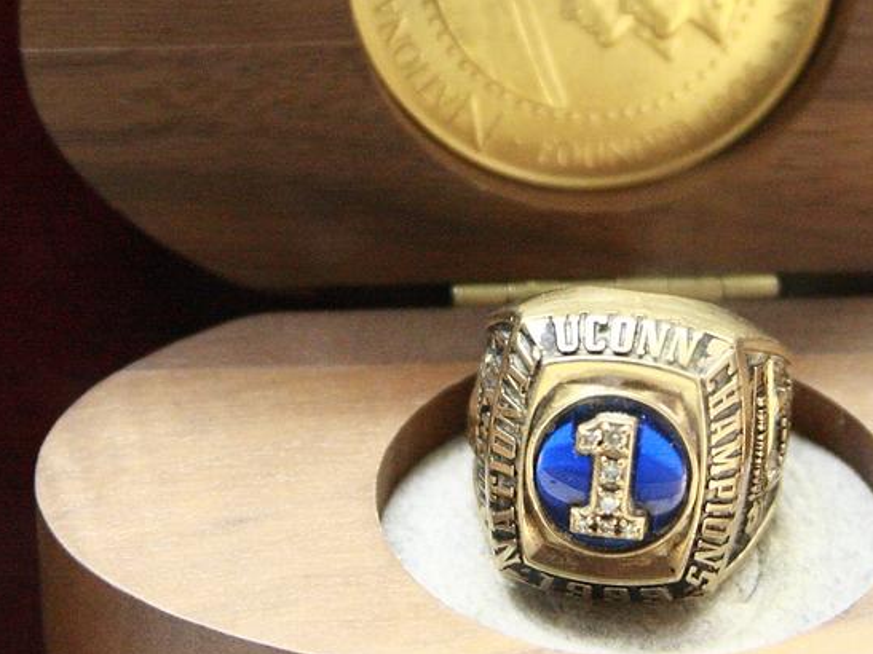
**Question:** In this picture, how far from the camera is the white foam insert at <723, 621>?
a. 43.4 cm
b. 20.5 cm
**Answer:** b.

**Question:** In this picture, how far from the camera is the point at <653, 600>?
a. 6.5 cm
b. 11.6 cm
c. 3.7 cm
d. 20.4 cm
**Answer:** d.

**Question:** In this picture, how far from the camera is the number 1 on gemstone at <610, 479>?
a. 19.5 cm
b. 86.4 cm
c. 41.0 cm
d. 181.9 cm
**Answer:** a.

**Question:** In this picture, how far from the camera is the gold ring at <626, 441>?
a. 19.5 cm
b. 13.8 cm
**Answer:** a.

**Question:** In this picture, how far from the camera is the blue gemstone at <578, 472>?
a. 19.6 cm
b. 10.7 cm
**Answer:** a.

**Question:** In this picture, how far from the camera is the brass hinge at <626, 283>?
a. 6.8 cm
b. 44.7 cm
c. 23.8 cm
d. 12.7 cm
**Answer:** c.

